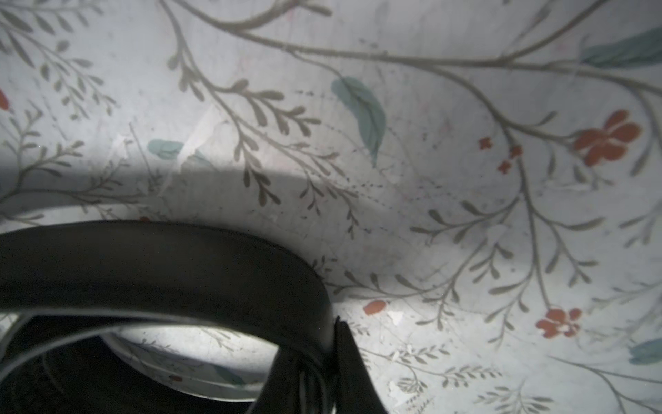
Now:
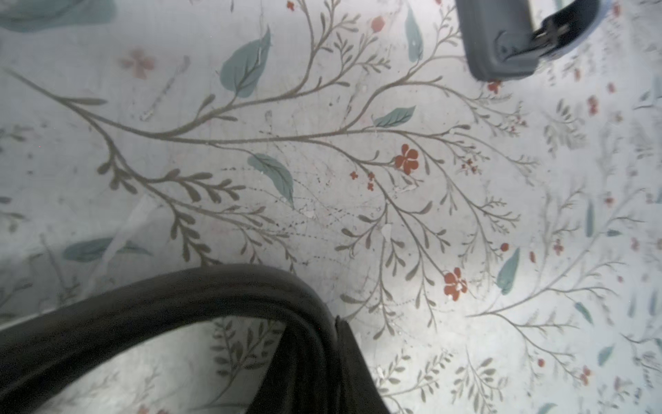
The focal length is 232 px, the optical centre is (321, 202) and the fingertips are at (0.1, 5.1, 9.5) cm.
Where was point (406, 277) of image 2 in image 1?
[491, 290]
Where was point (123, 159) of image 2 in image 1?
[190, 54]
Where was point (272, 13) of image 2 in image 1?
out of view
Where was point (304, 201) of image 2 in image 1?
[392, 161]
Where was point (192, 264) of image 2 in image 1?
[251, 191]
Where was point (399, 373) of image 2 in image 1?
[428, 358]
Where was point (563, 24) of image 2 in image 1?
out of view
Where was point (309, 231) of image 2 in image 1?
[384, 198]
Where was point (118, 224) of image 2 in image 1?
[188, 130]
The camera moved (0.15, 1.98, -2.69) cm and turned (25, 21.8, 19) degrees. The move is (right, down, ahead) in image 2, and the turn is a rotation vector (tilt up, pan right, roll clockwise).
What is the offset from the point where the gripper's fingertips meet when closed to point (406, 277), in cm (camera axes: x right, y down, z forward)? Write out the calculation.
In image 1: (491, 290)
Lens distortion: small
Without the rotation = (491, 290) rotated by (-25, -21.8, -19) degrees = (436, 344)
Shift in y = 344 - 277 = 67 px
Pixels from centre = 344 - 202 = 142 px
Depth = (focal length × move down - pixels from centre × move ahead) / shift = (232 × 1.98 - 142 × (-2.69)) / 67 = (459.36 - (-381.98)) / 67 = 841.34 / 67 = 12.6 cm
Right of the camera ≈ 4.6 cm
Down from the camera ≈ 3.8 cm
Offset = (right, down, depth) - fingertips = (4.6, 3.8, 12.6) - (0.1, 5.1, 9.5) = (4.5, -1.3, 3.1) cm
Is that point where the fingertips would close? no
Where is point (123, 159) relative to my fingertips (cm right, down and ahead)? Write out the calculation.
In image 1: (190, 54)
Lens distortion: small
Without the rotation = (190, 54) rotated by (-25, -21.8, -19) degrees = (31, 216)
Shift in x = 31 - 123 = -92 px
Pixels from centre = 31 - 321 = -290 px
Depth = (focal length × move right - pixels from centre × move ahead) / shift = (232 × 0.15 - (-290) × (-2.69)) / (-92) = (34.8 - 780.1) / (-92) = -745.3 / (-92) = 8.1 cm
Right of the camera = (x - centre x) × depth / focal length = (123 - 321) × 8.1 / 232 = -6.9 cm
Down from the camera = (y - centre y) × depth / focal length = (159 - 202) × 8.1 / 232 = -1.5 cm
Offset = (right, down, depth) - fingertips = (-6.9, -1.5, 8.1) - (0.1, 5.1, 9.5) = (-7.0, -6.6, -1.4) cm
Is that point where the fingertips would close? no
